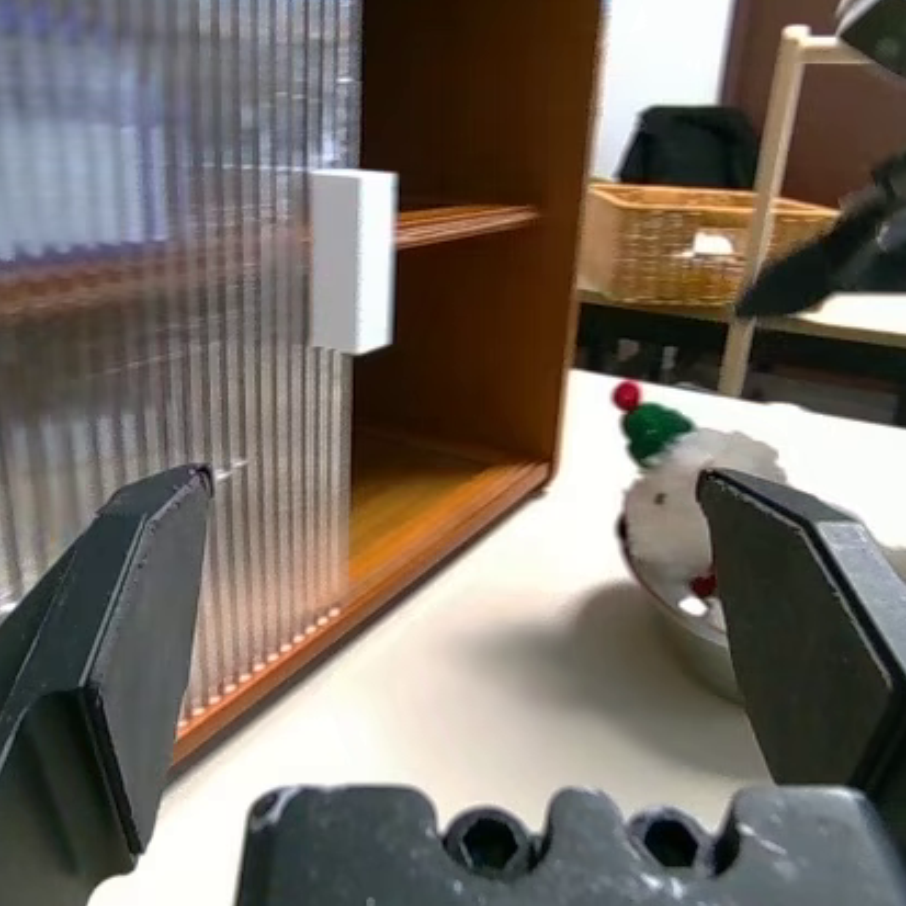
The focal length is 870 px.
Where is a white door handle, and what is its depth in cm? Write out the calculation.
Location: (349, 259)
Edges: (354, 170), (354, 354)
Span in pixels = 354 - 170 = 184 px
Real span ≈ 6.1 cm
Distance from the camera = focal length · real span / span in pixels = 870 · 6.1 / 184 = 28.8 cm
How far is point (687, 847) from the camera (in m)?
0.062
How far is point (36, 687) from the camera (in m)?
0.067
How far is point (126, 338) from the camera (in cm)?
24.1
